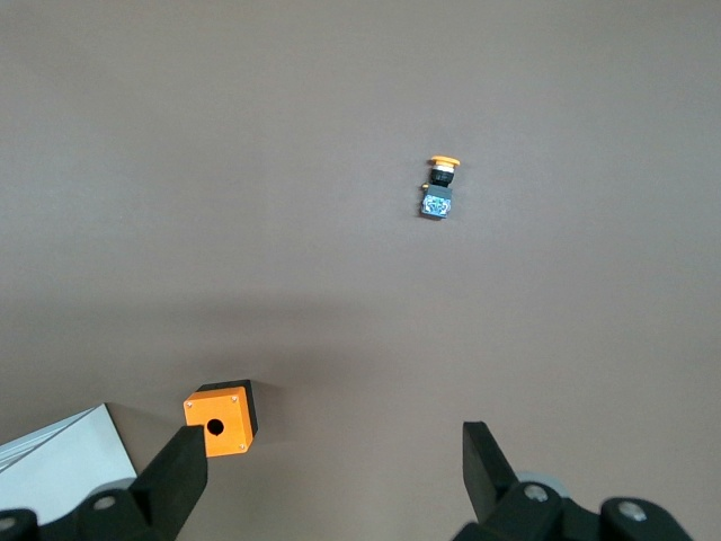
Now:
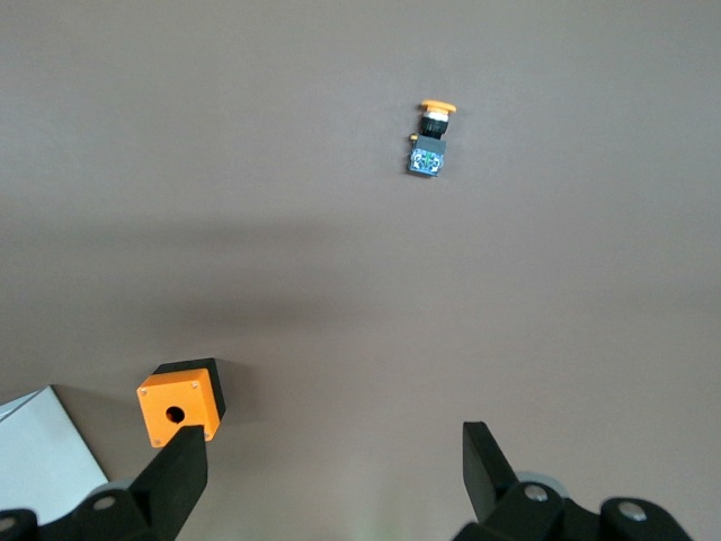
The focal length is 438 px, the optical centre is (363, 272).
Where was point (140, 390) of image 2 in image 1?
[186, 403]
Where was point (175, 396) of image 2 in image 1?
[216, 409]
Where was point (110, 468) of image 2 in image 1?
hidden
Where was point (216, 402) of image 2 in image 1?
[250, 418]
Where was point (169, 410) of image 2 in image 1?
[210, 423]
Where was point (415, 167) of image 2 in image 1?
[426, 210]
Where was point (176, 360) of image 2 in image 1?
[216, 380]
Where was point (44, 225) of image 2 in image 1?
[114, 261]
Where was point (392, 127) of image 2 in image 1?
[407, 178]
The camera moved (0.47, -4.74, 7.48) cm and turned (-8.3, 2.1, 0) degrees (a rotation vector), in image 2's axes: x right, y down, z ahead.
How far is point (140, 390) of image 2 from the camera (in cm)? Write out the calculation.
Match in image 1: (186, 403)
Lens distortion: small
With the camera's turn undone = (186, 403) rotated by (8.3, -2.1, 0) degrees = (173, 338)
Shift in y = 338 − 390 = -52 px
Pixels from centre = 338 − 272 = 66 px
Depth = (focal length × move down − pixels from centre × move ahead) ÷ shift = (438 × (-4.74) − 66 × 7.48) ÷ (-52) = (-2076.12 − 493.68) ÷ (-52) = -2569.8 ÷ (-52) = 49.4 cm
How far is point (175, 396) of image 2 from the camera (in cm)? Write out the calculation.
Match in image 1: (216, 409)
Lens distortion: small
With the camera's turn undone = (216, 409) rotated by (8.3, -2.1, 0) degrees = (203, 343)
Shift in y = 343 − 396 = -53 px
Pixels from centre = 343 − 272 = 71 px
Depth = (focal length × move down − pixels from centre × move ahead) ÷ shift = (438 × (-4.74) − 71 × 7.48) ÷ (-53) = (-2076.12 − 531.08) ÷ (-53) = -2607.2 ÷ (-53) = 49.2 cm
